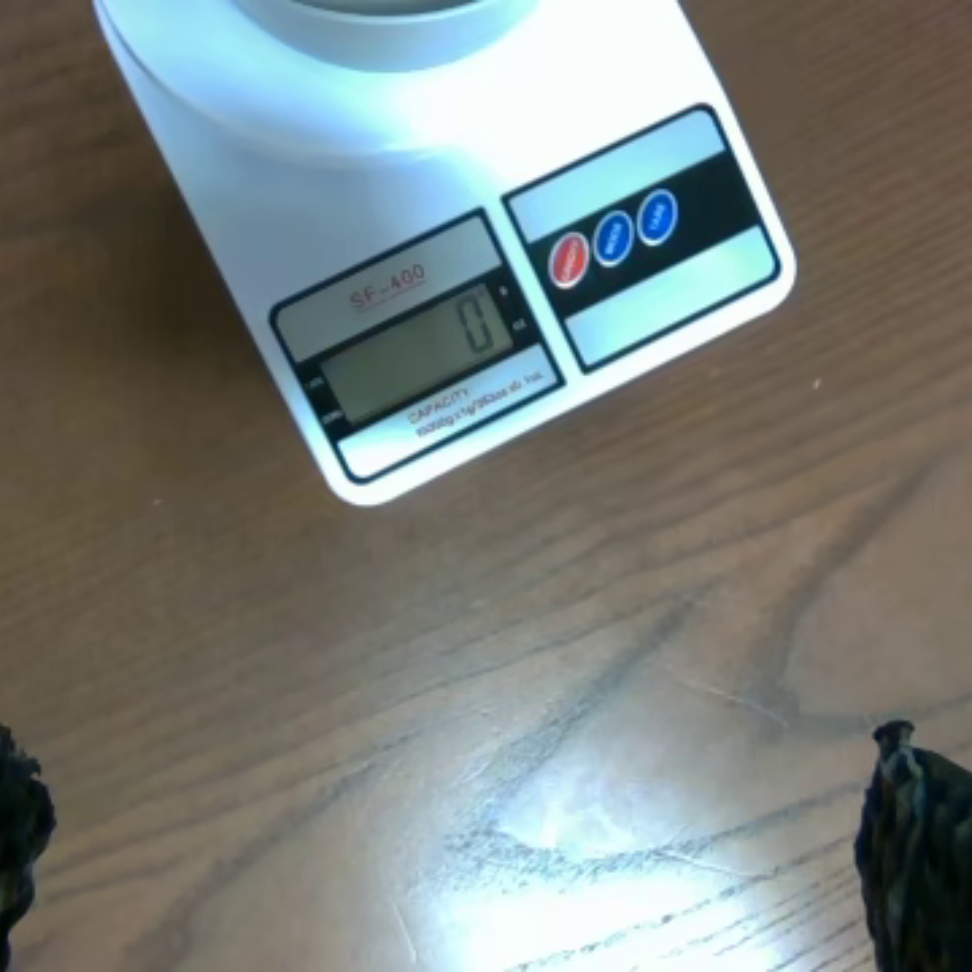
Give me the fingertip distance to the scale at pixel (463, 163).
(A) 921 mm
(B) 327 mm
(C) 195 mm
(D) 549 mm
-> (C)
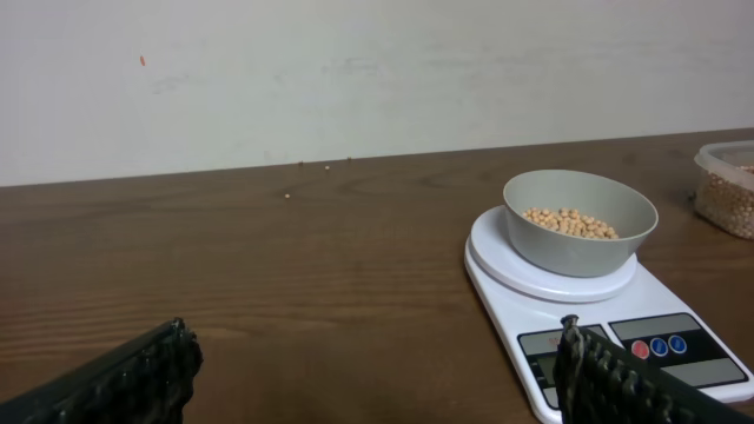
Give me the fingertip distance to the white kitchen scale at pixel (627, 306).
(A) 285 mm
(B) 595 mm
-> (A)
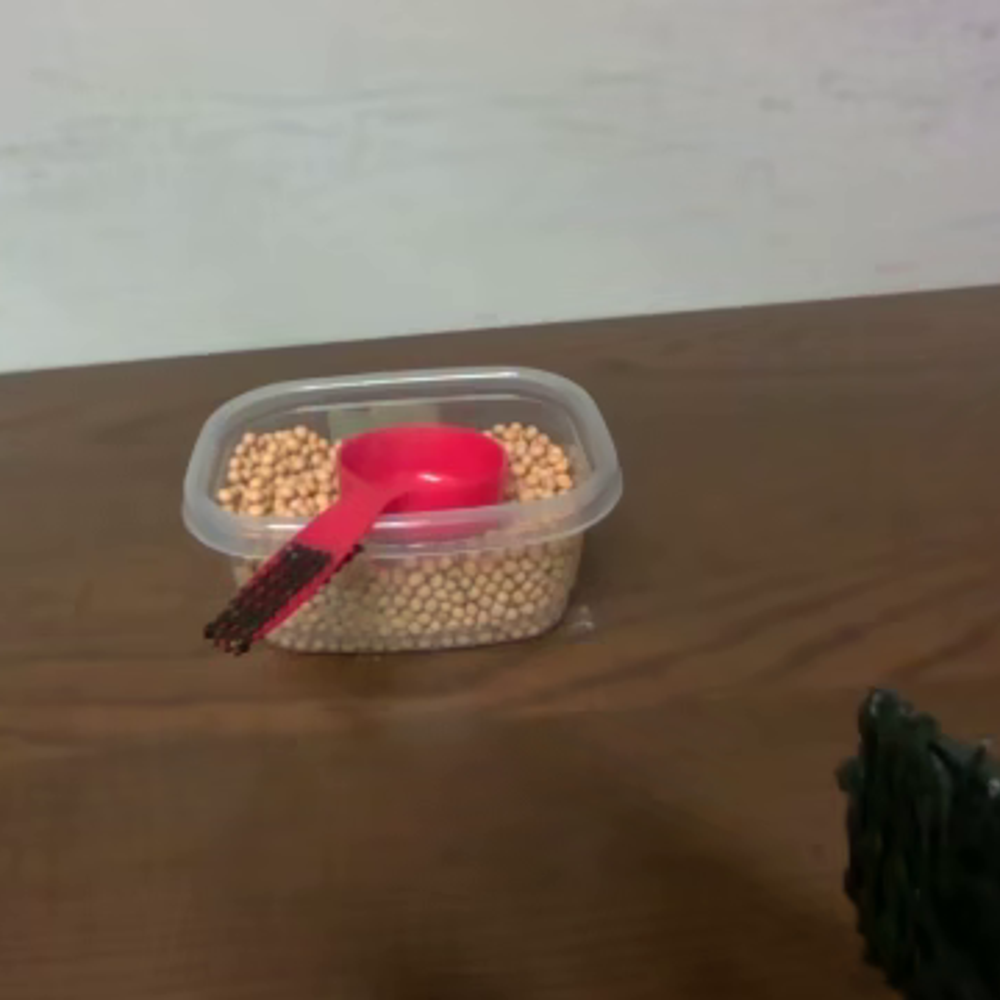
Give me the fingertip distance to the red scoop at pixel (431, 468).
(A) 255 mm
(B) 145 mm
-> (A)
